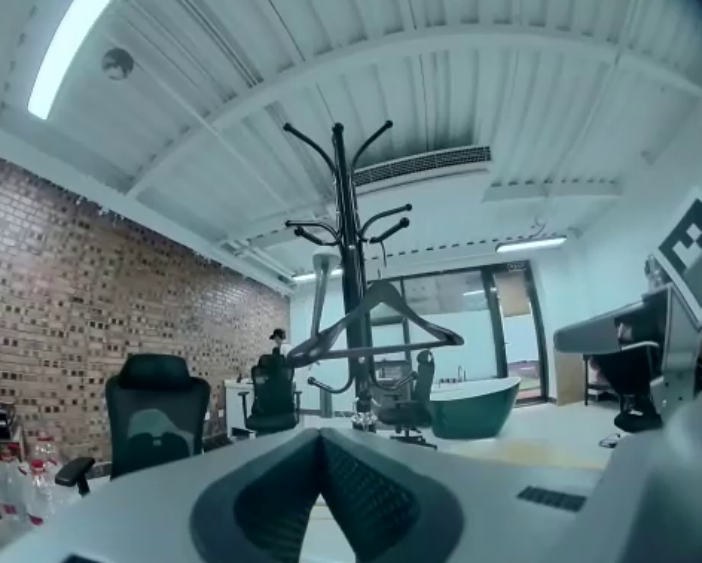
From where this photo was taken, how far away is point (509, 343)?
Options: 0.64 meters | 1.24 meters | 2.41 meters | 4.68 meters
4.68 meters
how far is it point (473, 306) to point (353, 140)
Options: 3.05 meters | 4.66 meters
4.66 meters
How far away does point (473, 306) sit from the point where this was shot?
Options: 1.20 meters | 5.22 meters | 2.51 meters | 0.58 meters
5.22 meters
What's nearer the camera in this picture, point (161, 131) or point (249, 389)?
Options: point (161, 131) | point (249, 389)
point (161, 131)
